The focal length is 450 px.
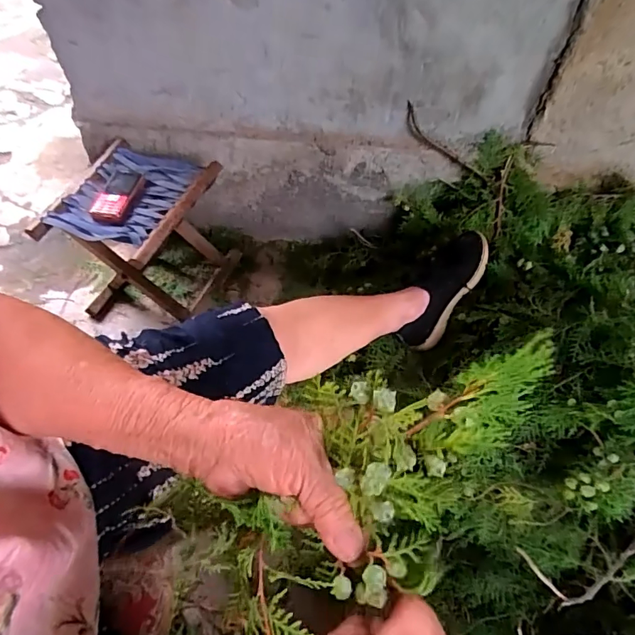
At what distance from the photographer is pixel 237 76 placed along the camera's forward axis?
79.2 centimetres

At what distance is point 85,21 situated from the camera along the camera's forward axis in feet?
2.395

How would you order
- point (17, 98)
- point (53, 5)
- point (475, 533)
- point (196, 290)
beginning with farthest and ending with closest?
point (17, 98), point (196, 290), point (53, 5), point (475, 533)

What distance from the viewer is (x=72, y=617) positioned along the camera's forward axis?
293mm

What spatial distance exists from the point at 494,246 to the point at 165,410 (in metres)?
0.695

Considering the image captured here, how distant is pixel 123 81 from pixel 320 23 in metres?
0.367

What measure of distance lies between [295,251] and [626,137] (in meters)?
0.666

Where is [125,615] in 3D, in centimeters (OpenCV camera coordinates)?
(-16.1, 25.1, 37.8)

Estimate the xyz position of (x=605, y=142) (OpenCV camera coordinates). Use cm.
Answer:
(52.6, -32.0, 81.9)

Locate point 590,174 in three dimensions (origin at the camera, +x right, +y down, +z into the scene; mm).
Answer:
(516, -271, 849)

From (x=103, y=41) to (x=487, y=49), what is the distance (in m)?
0.638

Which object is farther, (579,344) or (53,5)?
(53,5)

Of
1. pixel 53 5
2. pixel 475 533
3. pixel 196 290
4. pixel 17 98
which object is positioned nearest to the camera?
pixel 475 533

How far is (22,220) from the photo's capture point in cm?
108.1

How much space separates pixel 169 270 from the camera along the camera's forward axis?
3.281ft

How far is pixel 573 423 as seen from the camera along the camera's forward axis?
1.945ft

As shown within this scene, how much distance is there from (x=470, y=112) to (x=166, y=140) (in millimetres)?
580

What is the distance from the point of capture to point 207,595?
638mm

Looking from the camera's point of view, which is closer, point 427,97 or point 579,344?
point 579,344

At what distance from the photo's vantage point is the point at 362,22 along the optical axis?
0.713m

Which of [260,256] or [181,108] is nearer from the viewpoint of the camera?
[181,108]

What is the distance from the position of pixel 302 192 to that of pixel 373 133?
0.188 meters

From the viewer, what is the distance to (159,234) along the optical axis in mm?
723
